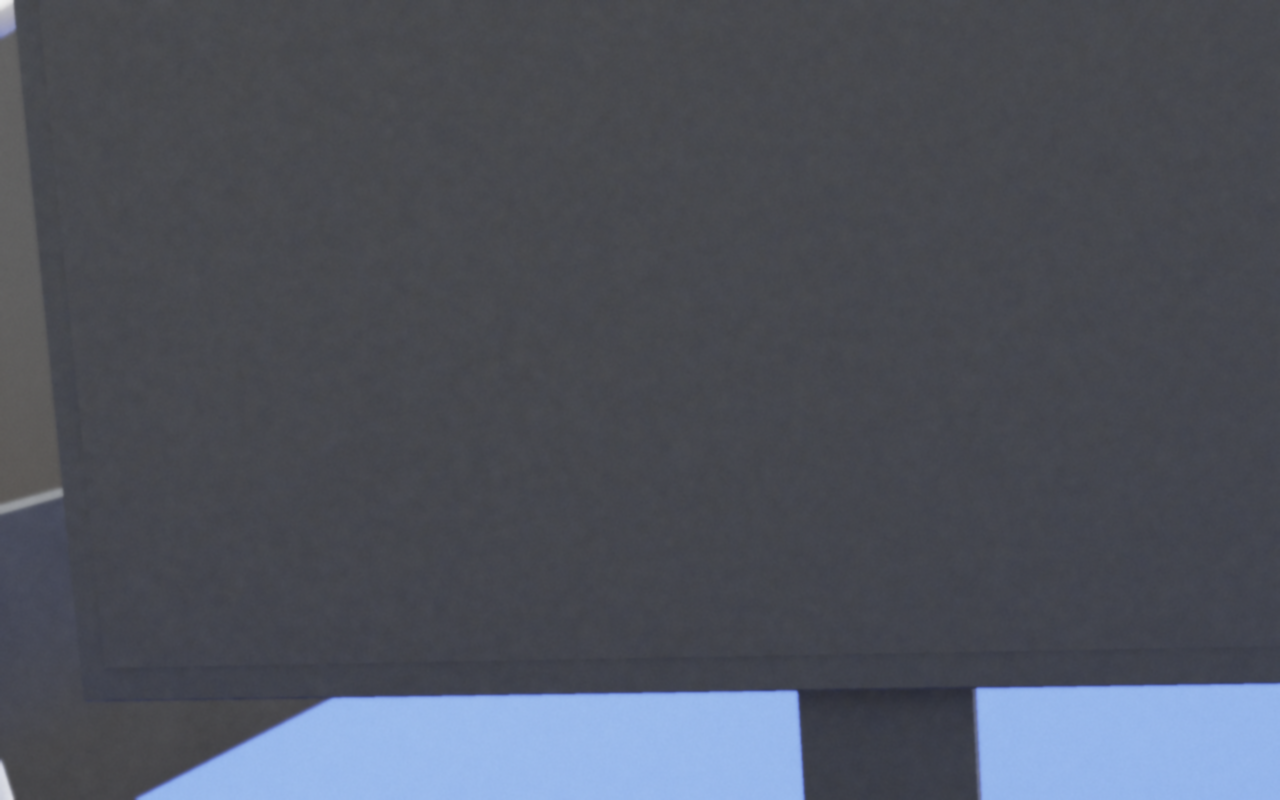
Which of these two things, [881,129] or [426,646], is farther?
[426,646]

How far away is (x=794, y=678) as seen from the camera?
0.669 m

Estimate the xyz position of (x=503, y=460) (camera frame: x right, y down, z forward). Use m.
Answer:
(-0.043, 0.019, 0.677)

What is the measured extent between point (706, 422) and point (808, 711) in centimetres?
9.9

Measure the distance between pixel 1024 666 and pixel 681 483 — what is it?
119 millimetres

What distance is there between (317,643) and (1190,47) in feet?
1.081

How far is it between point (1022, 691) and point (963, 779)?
18.49 inches

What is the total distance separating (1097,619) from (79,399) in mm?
333

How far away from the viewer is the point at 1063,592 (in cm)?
64.9

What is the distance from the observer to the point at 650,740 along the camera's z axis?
3.562 ft

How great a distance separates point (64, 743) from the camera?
3.804 ft

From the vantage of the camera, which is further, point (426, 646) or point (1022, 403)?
point (426, 646)

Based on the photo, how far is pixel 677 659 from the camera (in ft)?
2.216

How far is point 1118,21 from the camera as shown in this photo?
2.046ft

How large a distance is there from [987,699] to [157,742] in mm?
476

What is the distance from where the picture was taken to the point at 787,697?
45.27 inches

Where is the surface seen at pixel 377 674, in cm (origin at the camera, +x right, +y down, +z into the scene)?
(-8.5, 8.9, 69.5)

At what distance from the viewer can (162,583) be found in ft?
2.313

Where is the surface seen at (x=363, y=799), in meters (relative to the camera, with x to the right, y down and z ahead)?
(-0.131, 0.190, 1.019)

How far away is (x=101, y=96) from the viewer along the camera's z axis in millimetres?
687
